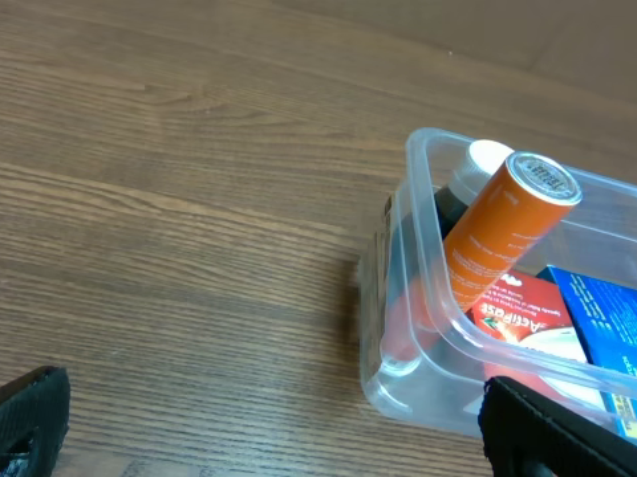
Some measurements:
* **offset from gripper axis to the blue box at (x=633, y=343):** Right 8.4 in, down 3.7 in.
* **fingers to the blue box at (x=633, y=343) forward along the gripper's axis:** 5.1 in.
